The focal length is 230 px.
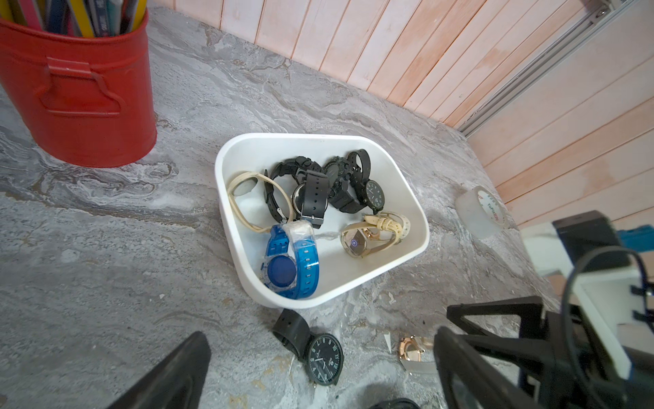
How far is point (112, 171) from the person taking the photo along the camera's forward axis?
0.213 metres

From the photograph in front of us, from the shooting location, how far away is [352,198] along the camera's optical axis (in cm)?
29.1

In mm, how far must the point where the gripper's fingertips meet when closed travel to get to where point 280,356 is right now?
139

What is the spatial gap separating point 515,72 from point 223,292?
842 mm

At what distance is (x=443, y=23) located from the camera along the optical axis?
0.478 meters

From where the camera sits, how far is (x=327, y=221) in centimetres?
29.9

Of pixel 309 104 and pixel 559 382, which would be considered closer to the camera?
pixel 559 382

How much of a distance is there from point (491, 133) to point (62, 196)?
90.8cm

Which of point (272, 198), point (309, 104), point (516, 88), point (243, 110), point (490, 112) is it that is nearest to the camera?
point (272, 198)

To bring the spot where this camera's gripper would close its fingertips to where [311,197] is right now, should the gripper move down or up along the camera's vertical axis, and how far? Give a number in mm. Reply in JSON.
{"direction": "up", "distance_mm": 60}

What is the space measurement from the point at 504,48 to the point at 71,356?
2.814 feet

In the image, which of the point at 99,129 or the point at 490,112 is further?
the point at 490,112

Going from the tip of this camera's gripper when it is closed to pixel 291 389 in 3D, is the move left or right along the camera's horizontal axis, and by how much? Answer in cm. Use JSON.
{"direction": "left", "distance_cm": 2.6}

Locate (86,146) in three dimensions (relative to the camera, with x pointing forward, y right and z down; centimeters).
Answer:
(18.7, -19.2, -4.8)

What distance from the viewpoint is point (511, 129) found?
651 millimetres

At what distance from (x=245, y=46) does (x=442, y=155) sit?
490 millimetres

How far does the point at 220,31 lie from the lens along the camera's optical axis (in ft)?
1.265

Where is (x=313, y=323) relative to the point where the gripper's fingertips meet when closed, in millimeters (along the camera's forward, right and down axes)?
(140, -8, 59)

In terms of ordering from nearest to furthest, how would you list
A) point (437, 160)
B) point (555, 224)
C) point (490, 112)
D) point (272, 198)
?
point (555, 224), point (272, 198), point (437, 160), point (490, 112)

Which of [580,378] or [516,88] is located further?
[516,88]

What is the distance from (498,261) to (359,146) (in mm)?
381

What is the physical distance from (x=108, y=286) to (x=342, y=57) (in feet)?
1.701

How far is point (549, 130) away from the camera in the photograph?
585mm

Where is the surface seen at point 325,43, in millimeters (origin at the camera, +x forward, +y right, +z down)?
(460, 9, -312)

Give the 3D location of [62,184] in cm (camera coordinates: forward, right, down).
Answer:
(19.1, -21.6, -2.0)

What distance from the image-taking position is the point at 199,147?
265 mm

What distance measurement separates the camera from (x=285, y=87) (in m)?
0.397
